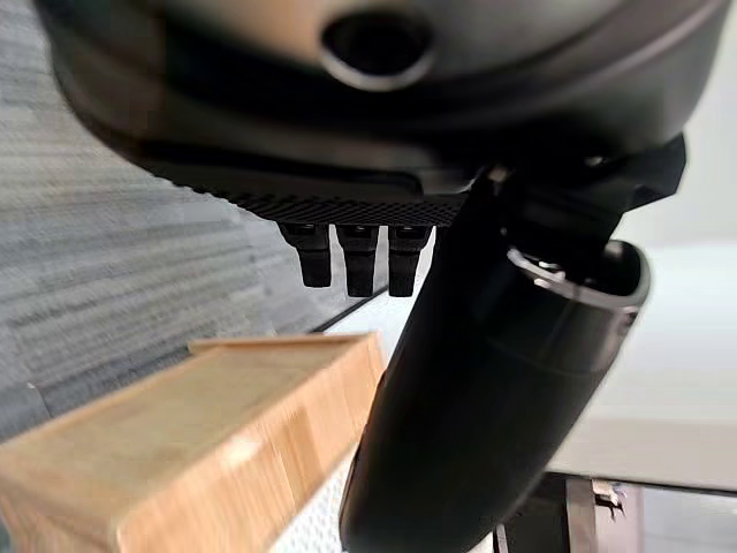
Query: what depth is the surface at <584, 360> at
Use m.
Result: 0.061 metres
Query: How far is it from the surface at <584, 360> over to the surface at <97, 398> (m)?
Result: 0.735 metres
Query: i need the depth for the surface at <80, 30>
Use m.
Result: 0.042 metres
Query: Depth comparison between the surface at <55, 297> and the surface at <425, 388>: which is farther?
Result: the surface at <55, 297>
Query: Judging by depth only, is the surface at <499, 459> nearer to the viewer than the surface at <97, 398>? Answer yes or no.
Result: yes
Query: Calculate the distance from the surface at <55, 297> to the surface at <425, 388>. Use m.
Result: 0.687 metres
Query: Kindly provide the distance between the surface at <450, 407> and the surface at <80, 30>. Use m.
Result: 0.079 metres
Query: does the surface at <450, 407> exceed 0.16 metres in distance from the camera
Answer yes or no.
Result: no
